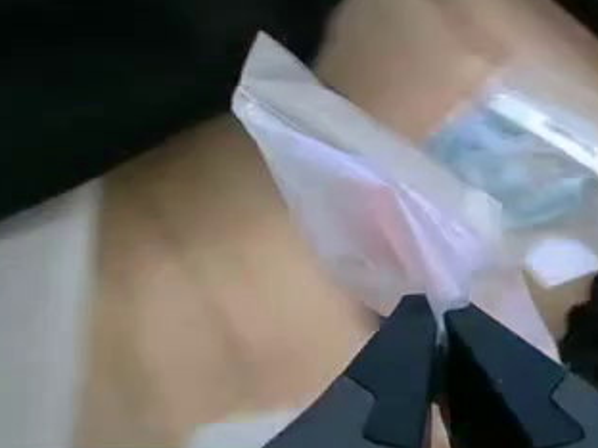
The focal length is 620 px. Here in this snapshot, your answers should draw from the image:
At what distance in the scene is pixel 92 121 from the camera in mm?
241

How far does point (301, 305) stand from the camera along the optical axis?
0.798ft

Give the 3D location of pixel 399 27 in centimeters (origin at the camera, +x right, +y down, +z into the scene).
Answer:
(5.1, -9.9, 30.9)

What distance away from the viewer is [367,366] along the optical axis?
0.077 metres

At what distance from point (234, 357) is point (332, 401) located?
17.4cm

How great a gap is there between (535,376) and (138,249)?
0.214 metres

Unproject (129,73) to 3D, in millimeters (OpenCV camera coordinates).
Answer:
(-61, -55, 237)

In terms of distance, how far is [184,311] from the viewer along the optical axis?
0.249 m

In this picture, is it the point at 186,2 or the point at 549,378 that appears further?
the point at 186,2

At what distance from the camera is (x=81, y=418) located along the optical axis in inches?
9.21

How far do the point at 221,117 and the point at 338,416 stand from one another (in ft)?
0.790

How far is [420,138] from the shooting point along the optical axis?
274mm

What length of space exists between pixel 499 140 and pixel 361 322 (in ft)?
0.343

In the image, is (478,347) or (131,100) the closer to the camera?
(478,347)

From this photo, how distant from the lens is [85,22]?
0.236 metres

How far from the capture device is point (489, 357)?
77mm

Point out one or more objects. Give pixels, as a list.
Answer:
- clear plastic bag [380, 217]
